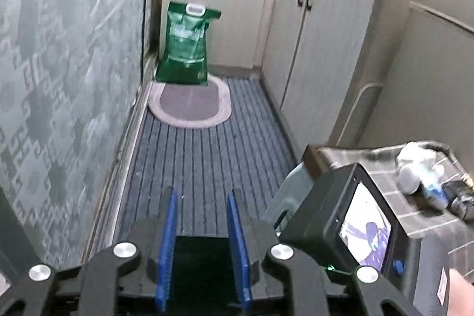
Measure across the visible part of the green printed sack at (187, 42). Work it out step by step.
Real size ≈ 42.9 cm
Opposite edges: (179, 85), (195, 4)
Size in pixels = √((195 − 179)² + (85 − 4)²) = 83 px
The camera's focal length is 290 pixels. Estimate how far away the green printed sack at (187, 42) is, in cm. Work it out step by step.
Distance from the camera = focal length × real size / size in pixels = 290 × 42.9 / 83 = 149.9 cm
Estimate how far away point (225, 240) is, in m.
0.427
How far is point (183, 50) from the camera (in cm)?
139.3
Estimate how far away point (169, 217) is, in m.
0.102
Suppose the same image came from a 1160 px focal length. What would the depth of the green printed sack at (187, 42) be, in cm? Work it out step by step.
Distance from the camera = focal length × real size / size in pixels = 1160 × 42.9 / 83 = 599.6 cm
